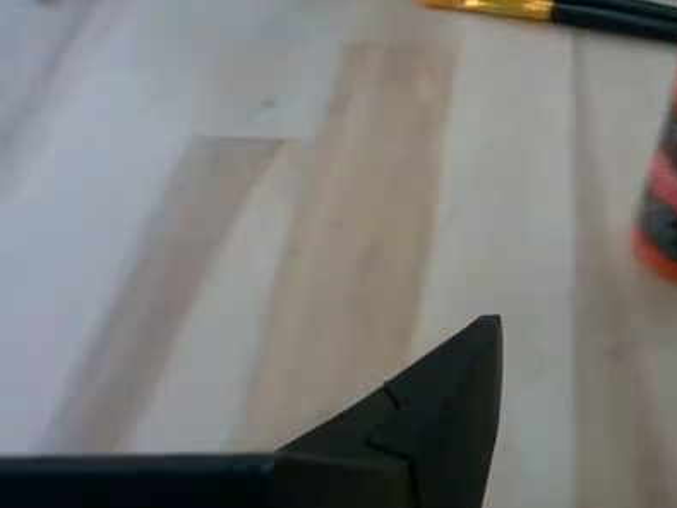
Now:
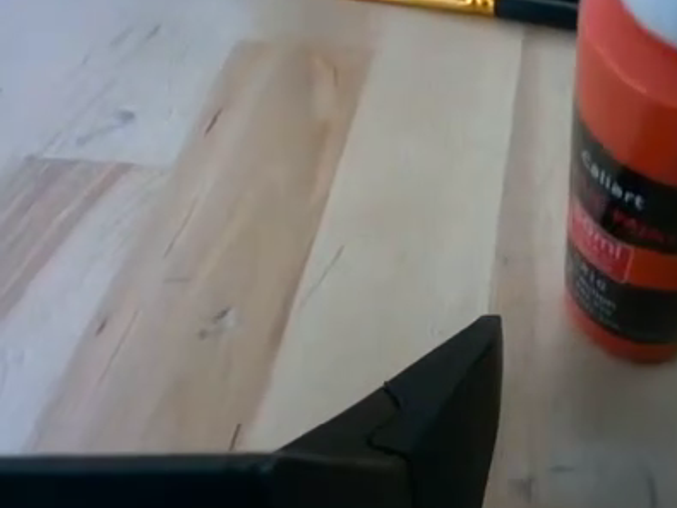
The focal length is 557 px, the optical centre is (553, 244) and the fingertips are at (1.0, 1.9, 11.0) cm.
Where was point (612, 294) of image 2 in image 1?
out of view
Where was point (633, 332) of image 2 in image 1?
out of view
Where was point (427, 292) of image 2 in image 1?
[529, 231]
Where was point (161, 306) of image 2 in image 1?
[333, 241]
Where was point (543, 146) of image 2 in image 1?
[598, 124]
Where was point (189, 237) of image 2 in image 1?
[341, 193]
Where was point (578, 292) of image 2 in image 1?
[648, 227]
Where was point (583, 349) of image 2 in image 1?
[646, 272]
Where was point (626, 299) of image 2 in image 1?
out of view
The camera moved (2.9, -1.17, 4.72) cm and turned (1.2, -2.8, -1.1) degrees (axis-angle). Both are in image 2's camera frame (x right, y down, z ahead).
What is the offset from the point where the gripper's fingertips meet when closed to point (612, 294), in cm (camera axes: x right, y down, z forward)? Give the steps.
In image 1: out of view, so can't triangulate
Estimated depth ≈ 9.6 cm
Right of the camera = (x − centre x) × depth ÷ focal length = (612 − 553) × 9.6 ÷ 557 = 1.0 cm
Down from the camera = (y − centre y) × depth ÷ focal length = (294 − 244) × 9.6 ÷ 557 = 0.9 cm
Offset = (right, down, depth) − fingertips = (1.0, 0.9, 9.6) − (1.0, 1.9, 11.0) = (0.0, -1.0, -1.4) cm
Between the fingers? maybe
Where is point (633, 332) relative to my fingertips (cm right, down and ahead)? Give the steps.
In image 1: out of view, so can't triangulate
Estimated depth ≈ 10.4 cm
Right of the camera = (x − centre x) × depth ÷ focal length = (633 − 553) × 10.4 ÷ 557 = 1.5 cm
Down from the camera = (y − centre y) × depth ÷ focal length = (332 − 244) × 10.4 ÷ 557 = 1.6 cm
Offset = (right, down, depth) − fingertips = (1.5, 1.6, 10.4) − (1.0, 1.9, 11.0) = (0.5, -0.3, -0.6) cm
Between the fingers? yes
